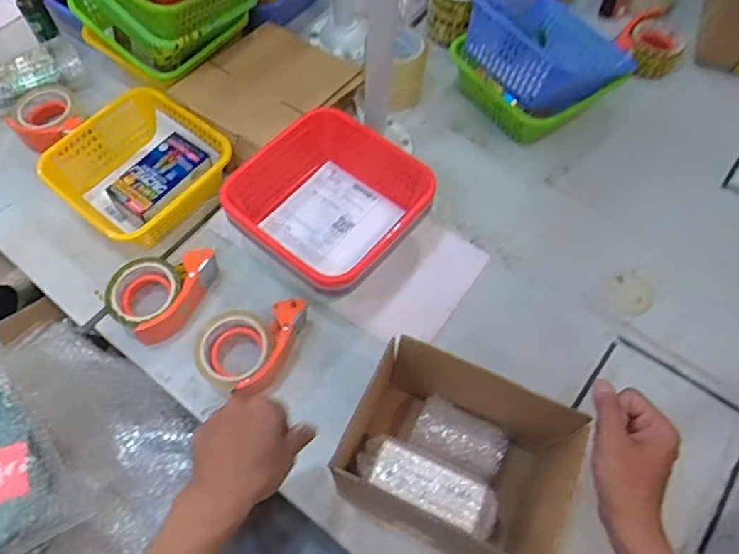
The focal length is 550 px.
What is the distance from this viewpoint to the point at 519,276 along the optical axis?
31.91 inches

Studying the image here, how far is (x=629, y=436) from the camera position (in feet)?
1.59

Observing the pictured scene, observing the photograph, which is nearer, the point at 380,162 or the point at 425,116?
the point at 380,162

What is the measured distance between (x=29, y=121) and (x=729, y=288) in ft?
3.72

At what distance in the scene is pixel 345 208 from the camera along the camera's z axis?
79.4cm

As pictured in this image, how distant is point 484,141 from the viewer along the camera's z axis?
912mm

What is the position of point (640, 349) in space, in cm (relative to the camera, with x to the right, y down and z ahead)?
(36.3, 9.8, 76.5)

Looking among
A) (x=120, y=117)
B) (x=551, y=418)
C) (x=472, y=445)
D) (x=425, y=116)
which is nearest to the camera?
(x=551, y=418)

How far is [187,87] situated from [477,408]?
0.68m

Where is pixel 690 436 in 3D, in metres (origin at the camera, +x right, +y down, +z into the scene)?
(0.407, 0.203, 0.729)

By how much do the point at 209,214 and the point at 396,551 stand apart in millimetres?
530

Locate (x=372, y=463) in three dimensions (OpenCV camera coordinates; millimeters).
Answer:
(2, 198, 583)

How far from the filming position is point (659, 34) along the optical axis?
3.108 feet

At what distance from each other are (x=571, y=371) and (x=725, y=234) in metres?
0.33

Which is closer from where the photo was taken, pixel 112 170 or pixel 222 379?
pixel 222 379

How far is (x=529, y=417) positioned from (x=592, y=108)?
1.887 ft

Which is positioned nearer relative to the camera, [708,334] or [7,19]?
[708,334]

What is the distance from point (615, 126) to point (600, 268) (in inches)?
9.41

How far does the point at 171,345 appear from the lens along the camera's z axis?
0.72m

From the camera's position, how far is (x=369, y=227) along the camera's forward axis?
2.567 feet

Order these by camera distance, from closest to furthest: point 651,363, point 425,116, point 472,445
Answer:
point 472,445
point 651,363
point 425,116

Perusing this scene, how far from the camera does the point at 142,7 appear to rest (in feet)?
2.49

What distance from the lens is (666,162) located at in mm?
1035
